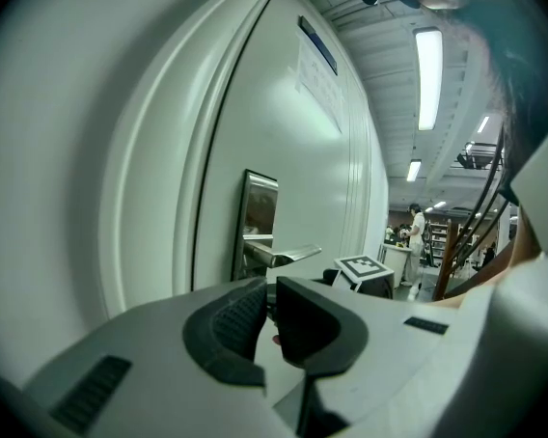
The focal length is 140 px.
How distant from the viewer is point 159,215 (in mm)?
131

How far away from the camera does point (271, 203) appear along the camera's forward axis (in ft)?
0.812

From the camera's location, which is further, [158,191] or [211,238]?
[211,238]

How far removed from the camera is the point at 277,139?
252 millimetres

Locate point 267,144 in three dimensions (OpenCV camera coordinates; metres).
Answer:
(-0.011, -0.132, 0.237)

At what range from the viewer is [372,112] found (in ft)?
4.019

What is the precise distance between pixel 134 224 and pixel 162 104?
0.415 ft

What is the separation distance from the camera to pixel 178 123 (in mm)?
124

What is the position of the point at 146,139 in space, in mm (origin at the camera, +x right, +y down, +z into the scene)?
(-124, -75, 101)

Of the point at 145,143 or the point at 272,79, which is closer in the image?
the point at 145,143

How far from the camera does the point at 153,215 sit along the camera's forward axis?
0.409 ft

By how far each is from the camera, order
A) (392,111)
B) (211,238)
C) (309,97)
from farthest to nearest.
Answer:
(392,111) → (309,97) → (211,238)

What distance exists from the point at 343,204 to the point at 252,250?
18.29 inches

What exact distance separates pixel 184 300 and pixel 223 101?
238mm

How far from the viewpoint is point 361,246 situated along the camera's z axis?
2.745 feet

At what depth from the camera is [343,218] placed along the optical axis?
567 millimetres

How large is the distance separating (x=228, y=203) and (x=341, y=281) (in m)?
0.182

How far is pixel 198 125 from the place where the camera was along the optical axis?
148 mm

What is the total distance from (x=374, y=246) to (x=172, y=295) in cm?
222.0

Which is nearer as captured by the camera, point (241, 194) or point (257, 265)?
point (241, 194)

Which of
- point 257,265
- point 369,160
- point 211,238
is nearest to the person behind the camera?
point 211,238

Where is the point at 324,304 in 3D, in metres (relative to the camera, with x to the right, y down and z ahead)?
(0.026, 0.045, 0.069)

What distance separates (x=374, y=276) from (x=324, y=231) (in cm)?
28.8
